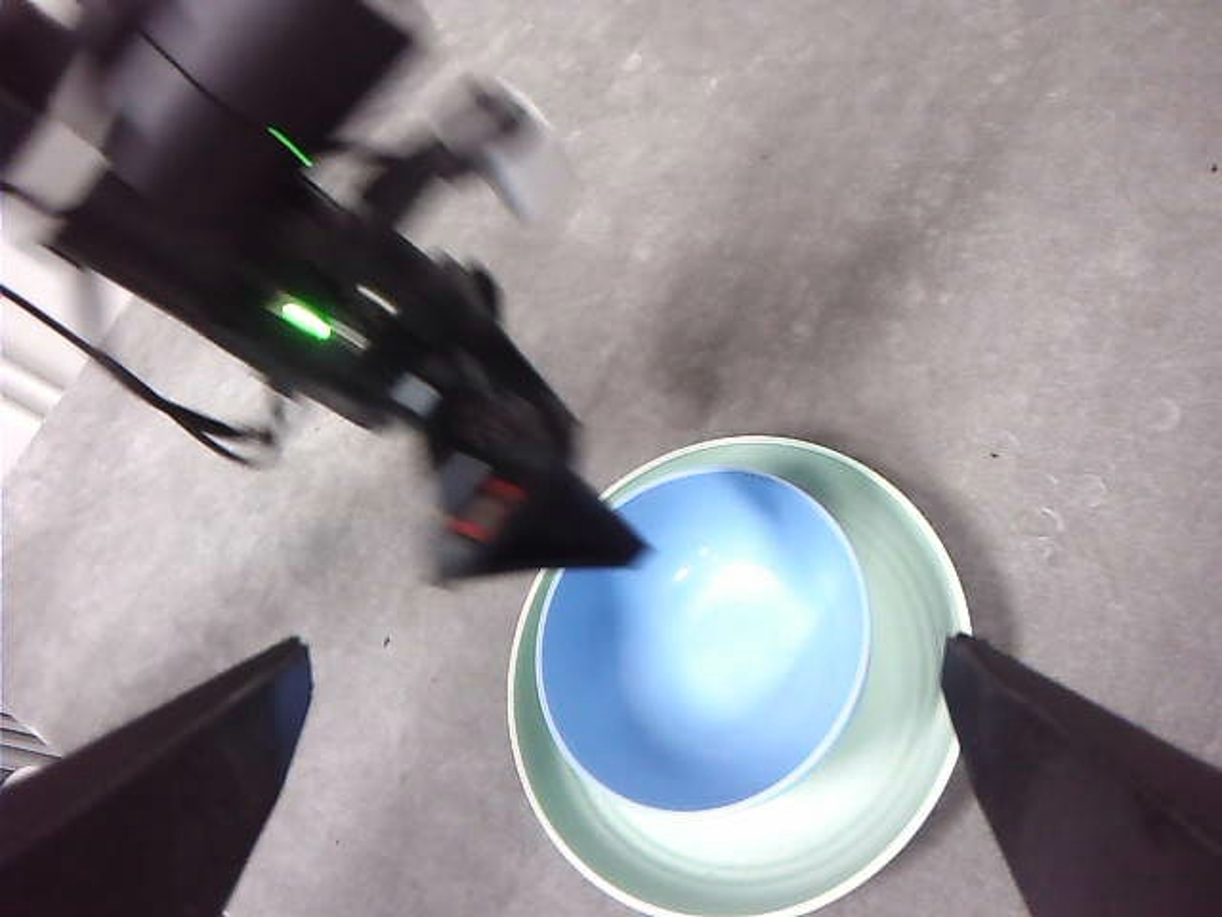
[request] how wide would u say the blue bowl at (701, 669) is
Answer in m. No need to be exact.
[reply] 0.13
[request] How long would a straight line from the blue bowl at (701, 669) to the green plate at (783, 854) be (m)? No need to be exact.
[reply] 0.08
